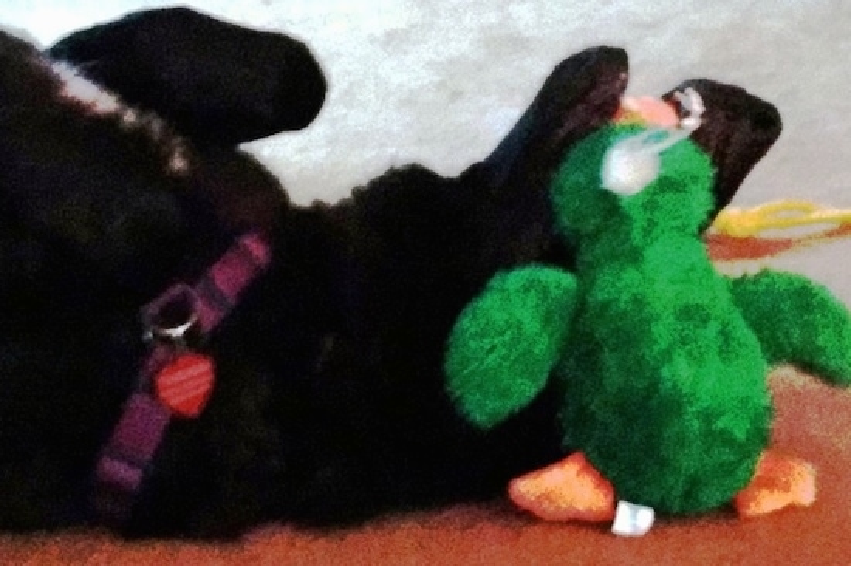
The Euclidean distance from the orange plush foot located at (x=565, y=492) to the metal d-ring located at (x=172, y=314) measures 19 cm.
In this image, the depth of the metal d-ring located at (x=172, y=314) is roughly 73 cm.
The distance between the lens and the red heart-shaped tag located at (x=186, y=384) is 72 cm.
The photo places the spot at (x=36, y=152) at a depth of 72 cm.
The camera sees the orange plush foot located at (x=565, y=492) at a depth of 73 cm.
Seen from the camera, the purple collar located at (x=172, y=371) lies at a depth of 72 cm.
